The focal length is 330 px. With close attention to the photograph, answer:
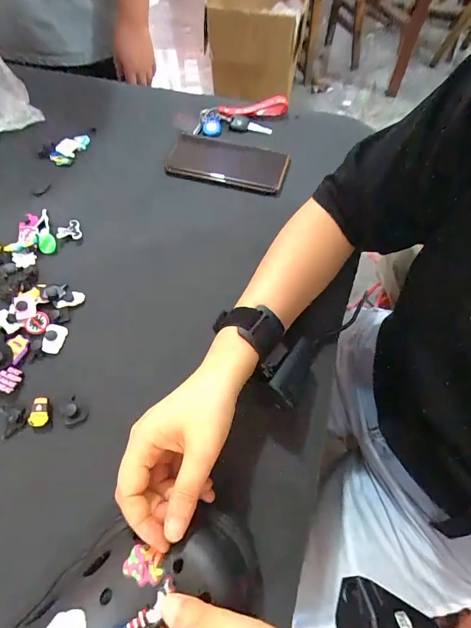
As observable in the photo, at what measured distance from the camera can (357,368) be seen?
486 mm

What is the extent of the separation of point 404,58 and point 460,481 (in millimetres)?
2064

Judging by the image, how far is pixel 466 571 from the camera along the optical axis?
15.48 inches

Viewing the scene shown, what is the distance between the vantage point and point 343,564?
44.6cm

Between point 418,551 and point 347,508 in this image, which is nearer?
point 418,551

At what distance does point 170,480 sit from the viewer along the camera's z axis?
0.257m

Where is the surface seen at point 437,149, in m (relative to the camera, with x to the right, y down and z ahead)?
(0.181, -0.147, 0.300)

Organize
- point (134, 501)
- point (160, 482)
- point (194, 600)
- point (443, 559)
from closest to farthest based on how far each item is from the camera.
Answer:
point (194, 600)
point (134, 501)
point (160, 482)
point (443, 559)

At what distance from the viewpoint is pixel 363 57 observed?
208.9 cm

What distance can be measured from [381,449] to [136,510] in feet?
1.091

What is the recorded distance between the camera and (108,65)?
78.6cm

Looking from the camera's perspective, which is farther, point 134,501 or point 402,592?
point 402,592

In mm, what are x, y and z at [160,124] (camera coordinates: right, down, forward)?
(-146, -368, 651)

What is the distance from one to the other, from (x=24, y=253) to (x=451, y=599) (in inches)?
26.15

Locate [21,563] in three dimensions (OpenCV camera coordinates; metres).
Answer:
(-0.181, 0.212, 0.284)

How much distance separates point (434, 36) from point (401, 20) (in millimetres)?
462

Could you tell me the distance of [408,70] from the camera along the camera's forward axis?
1.741 metres

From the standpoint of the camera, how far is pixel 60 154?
18.77 inches

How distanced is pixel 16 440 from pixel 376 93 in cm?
233.1

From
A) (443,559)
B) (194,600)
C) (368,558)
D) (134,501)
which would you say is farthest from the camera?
(368,558)

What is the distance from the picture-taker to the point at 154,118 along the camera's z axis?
638mm

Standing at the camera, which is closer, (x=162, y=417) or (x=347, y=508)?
(x=162, y=417)

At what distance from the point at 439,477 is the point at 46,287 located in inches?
19.30
